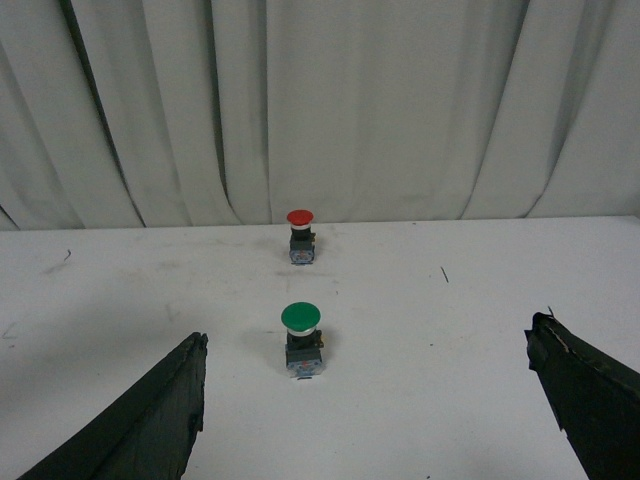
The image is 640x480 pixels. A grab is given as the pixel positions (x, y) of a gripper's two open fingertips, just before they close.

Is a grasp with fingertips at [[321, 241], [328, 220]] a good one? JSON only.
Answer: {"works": false, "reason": "slips"}

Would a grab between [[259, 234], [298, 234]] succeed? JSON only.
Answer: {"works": false, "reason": "finger_hits_object"}

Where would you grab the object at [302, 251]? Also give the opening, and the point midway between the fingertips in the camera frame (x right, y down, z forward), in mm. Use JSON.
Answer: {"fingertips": [[273, 236], [327, 230]], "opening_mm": 80, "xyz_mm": [-29, -17, 585]}

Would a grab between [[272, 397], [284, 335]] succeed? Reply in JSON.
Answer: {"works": false, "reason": "finger_hits_object"}

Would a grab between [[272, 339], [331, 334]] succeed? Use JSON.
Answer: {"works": true}

